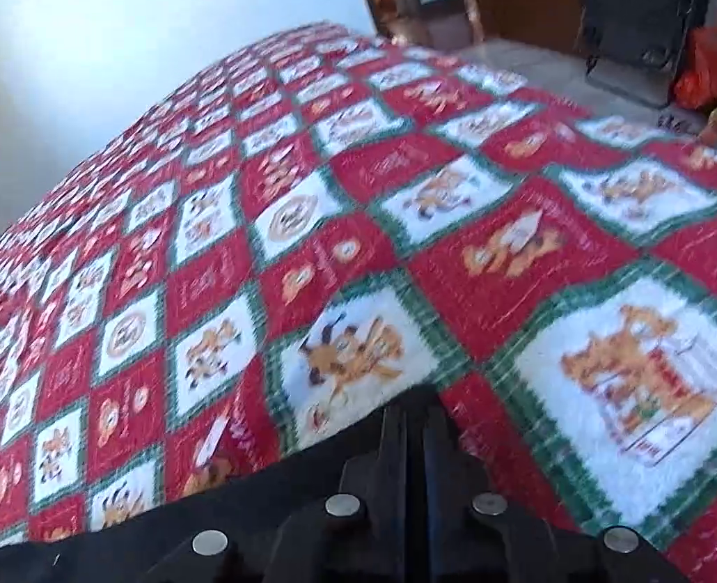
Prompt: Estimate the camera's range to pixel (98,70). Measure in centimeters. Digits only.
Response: 173.0

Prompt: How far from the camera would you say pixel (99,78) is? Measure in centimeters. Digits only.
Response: 175.3

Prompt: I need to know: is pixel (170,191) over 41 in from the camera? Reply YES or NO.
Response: NO

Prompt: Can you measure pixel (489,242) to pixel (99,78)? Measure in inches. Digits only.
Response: 94.2

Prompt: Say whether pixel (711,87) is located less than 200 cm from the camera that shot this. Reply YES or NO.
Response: YES

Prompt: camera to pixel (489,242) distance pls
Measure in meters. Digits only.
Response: 0.213

